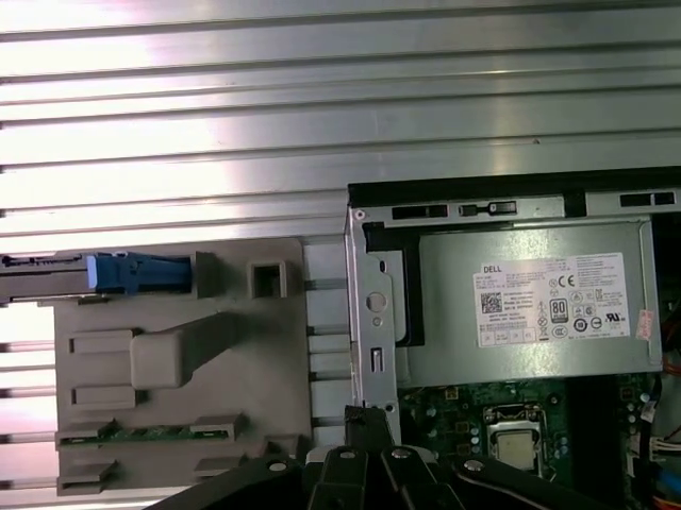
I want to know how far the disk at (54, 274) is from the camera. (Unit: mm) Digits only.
214
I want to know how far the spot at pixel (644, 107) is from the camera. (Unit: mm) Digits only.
374
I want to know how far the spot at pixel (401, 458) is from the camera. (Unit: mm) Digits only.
110
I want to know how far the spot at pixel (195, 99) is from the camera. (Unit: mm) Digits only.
374
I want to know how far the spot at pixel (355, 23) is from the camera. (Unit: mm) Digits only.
376
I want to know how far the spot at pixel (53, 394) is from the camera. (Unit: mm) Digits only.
365
